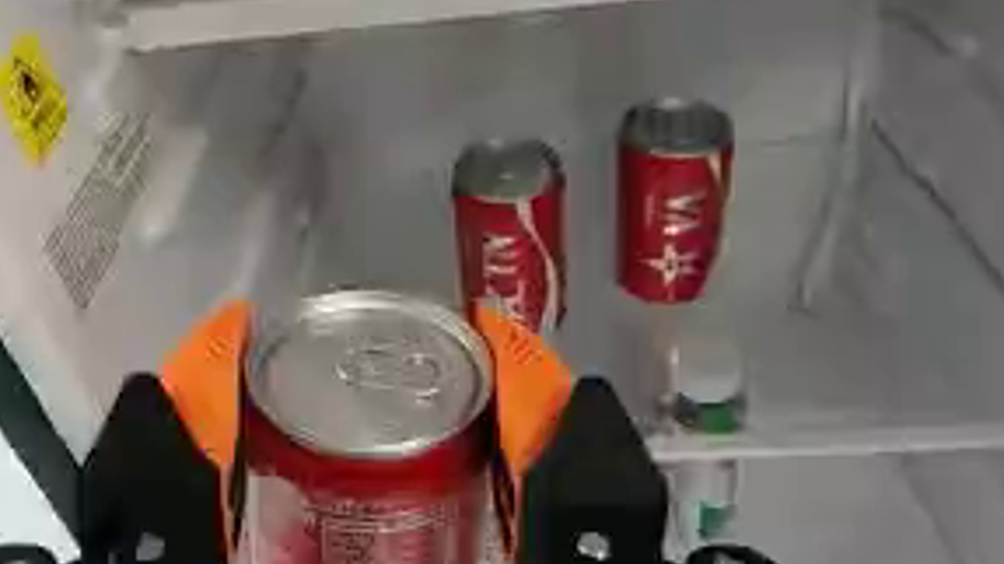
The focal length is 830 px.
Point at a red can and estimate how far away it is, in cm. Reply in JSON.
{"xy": [676, 141], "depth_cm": 41.8}
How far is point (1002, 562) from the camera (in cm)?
46.1
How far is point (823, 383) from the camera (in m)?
0.595
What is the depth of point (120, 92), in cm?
29.8
